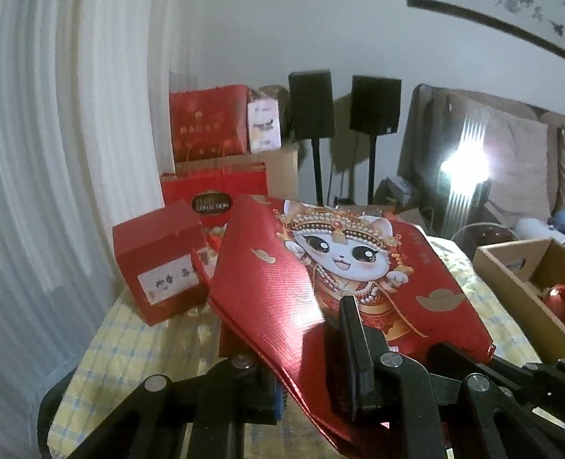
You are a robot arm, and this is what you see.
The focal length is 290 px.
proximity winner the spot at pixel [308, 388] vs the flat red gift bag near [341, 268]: spot at pixel [308, 388]
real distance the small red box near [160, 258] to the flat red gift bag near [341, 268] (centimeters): 24.8
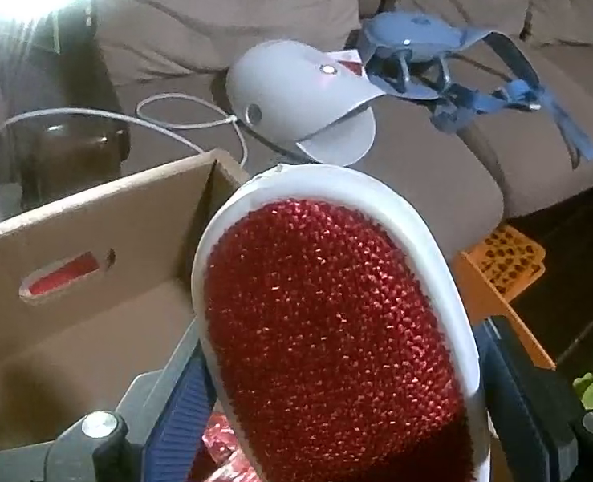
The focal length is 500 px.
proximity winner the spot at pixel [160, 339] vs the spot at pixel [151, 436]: spot at pixel [151, 436]
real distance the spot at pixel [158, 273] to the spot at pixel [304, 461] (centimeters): 27.5
